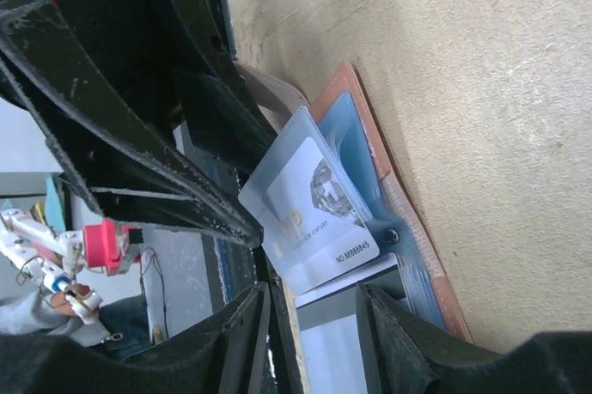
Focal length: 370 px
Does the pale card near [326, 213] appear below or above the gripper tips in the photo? Above.
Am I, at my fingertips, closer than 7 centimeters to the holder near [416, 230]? Yes.
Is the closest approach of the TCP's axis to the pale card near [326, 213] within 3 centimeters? Yes.
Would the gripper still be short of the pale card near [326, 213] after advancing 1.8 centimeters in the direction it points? Yes.
